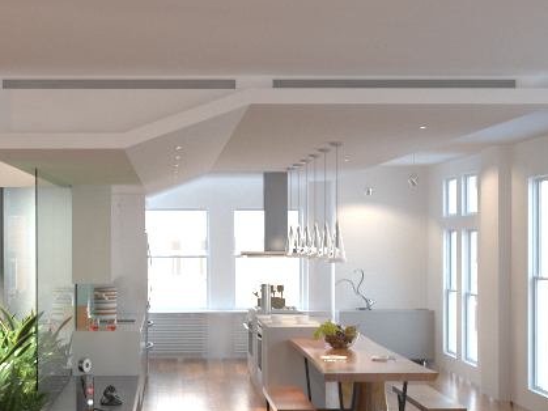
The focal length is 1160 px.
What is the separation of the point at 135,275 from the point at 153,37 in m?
8.65

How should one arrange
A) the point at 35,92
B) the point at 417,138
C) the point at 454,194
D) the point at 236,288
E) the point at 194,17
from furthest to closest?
the point at 236,288
the point at 454,194
the point at 417,138
the point at 35,92
the point at 194,17

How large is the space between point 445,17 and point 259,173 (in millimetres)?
9291

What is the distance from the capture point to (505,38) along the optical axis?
5.70m

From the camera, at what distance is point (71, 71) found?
261 inches

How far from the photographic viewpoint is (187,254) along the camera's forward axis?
16735 millimetres

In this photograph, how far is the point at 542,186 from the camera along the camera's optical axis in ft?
38.7

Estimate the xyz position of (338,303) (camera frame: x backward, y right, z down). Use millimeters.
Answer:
(-16216, 888, 1361)

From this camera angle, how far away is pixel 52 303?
961 centimetres

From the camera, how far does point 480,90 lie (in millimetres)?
6873

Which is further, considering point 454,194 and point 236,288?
point 236,288

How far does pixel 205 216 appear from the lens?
55.0ft

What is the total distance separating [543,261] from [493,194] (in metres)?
1.17

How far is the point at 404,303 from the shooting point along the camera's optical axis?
53.5 feet

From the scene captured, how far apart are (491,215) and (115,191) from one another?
4.06m

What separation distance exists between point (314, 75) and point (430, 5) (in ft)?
6.84

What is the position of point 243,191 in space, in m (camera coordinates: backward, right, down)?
(-16.70, -0.44, -0.20)

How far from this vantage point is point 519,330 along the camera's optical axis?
12102 mm

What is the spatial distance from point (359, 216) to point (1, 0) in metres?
11.9

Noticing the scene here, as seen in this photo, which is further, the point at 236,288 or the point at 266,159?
the point at 236,288

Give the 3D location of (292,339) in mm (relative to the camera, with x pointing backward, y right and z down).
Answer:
(-11748, 183, 1360)

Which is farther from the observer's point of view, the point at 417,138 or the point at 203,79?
the point at 417,138

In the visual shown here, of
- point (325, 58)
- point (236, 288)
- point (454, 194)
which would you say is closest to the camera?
point (325, 58)
